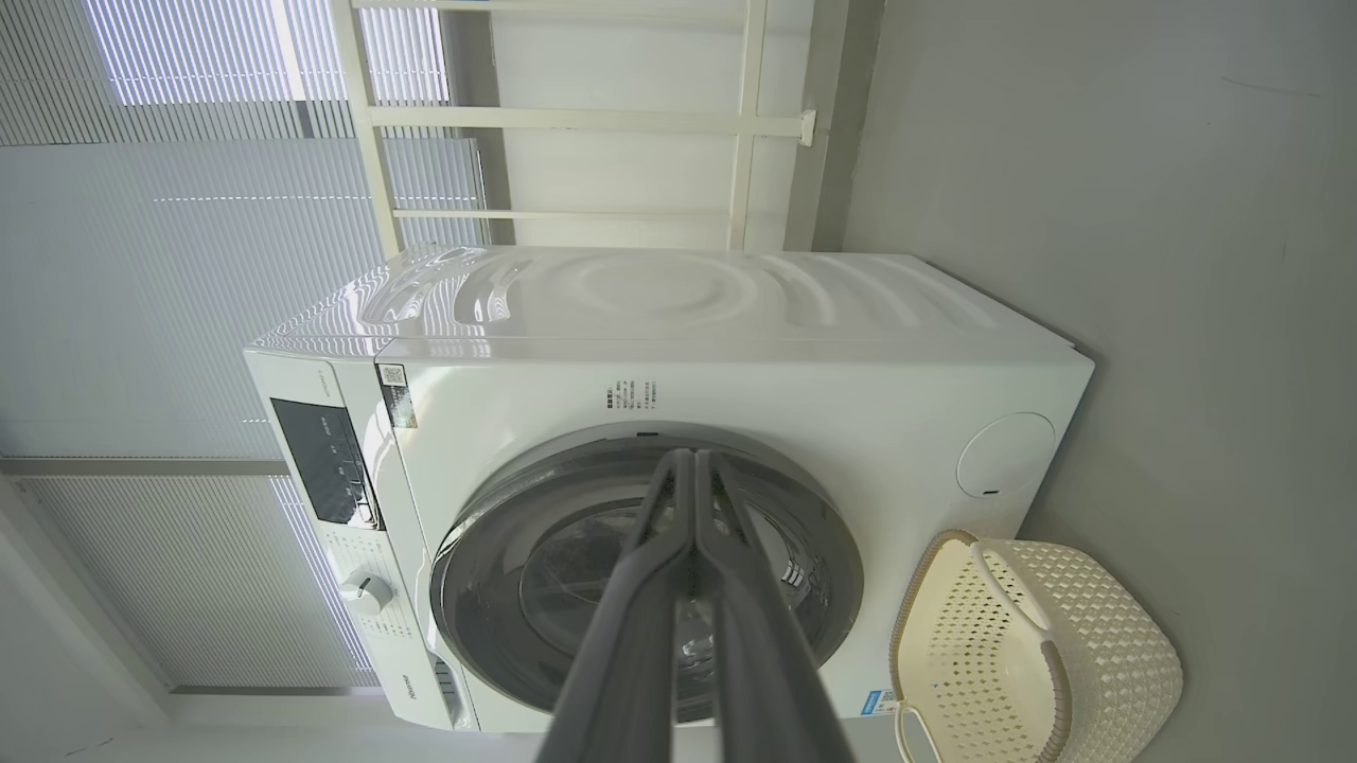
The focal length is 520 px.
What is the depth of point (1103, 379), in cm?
48.9
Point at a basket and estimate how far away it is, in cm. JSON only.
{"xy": [1114, 657], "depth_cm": 38.2}
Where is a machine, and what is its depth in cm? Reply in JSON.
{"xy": [743, 361], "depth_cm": 44.5}
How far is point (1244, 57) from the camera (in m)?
0.35
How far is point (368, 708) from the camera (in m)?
1.97
